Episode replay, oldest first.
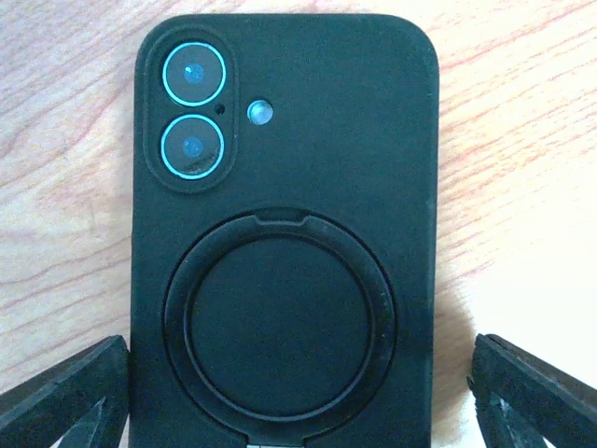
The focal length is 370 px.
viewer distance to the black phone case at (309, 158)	8.6cm
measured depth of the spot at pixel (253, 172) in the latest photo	8.7cm
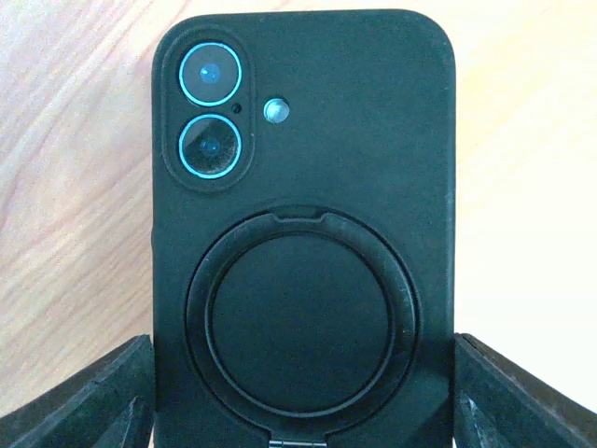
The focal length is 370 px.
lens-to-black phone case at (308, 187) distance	8.6cm
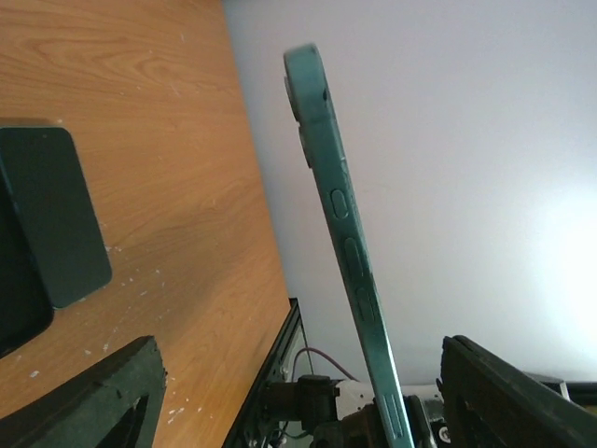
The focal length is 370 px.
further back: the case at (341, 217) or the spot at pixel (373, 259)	the spot at pixel (373, 259)
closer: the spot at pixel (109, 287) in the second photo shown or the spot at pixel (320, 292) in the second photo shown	the spot at pixel (320, 292) in the second photo shown
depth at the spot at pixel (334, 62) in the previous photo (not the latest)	8.6cm
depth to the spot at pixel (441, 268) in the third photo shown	82.6cm
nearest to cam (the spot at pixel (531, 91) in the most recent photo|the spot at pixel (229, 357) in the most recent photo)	the spot at pixel (229, 357) in the most recent photo
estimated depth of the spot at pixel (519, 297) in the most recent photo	80.4cm
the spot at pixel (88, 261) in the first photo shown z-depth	10.2cm
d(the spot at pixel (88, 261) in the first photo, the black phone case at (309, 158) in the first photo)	6.9cm
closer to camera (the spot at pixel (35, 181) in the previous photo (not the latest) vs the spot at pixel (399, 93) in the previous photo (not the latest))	the spot at pixel (399, 93) in the previous photo (not the latest)
